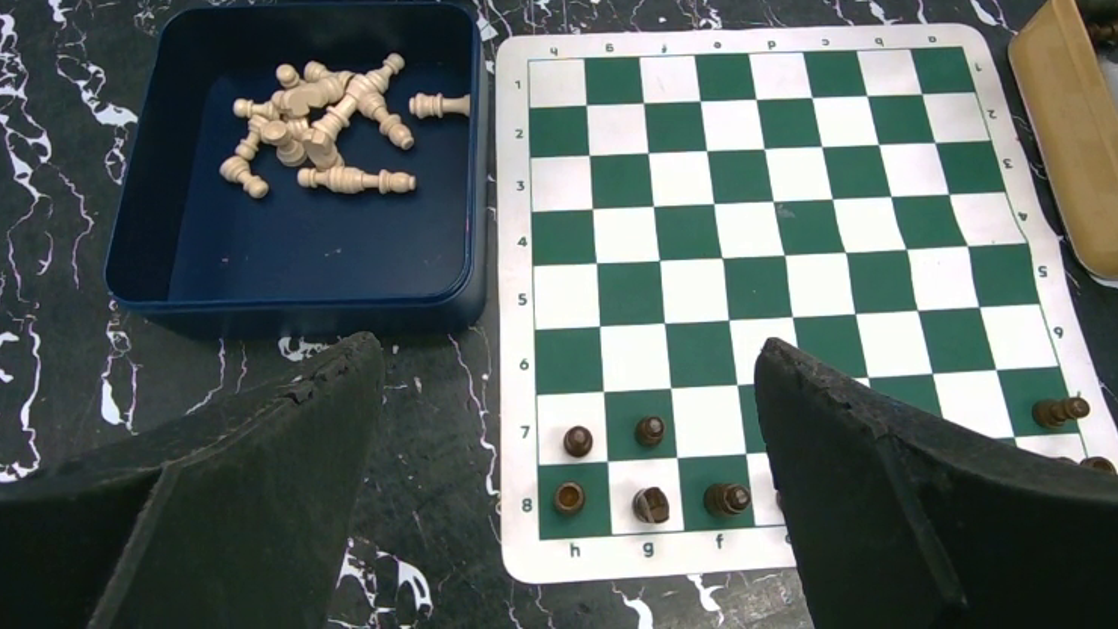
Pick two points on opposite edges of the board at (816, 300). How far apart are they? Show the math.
Real size ≈ 33.3 cm
Edge pixels: (498, 311), (1067, 292)
Size in the image = sqrt((1067 - 498)^2 + (311 - 292)^2) = 569 px
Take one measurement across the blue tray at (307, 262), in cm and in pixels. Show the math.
Real size ≈ 19.0 cm
Edge pixels: (127, 170), (484, 170)
Size in the image = 484 - 127 = 357 px
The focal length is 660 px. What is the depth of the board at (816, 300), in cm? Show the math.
Distance from the camera = focal length * real size / size in the image = 660 * 33.3 / 569 = 38.6 cm
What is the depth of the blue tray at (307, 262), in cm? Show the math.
Distance from the camera = focal length * real size / size in the image = 660 * 19.0 / 357 = 35.1 cm
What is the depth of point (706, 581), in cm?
32.6
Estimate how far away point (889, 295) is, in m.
0.377
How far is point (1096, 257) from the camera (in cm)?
37.5
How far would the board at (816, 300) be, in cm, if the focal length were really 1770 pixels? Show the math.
Distance from the camera = focal length * real size / size in the image = 1770 * 33.3 / 569 = 103.6 cm
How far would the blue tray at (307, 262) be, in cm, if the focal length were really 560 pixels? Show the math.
Distance from the camera = focal length * real size / size in the image = 560 * 19.0 / 357 = 29.8 cm
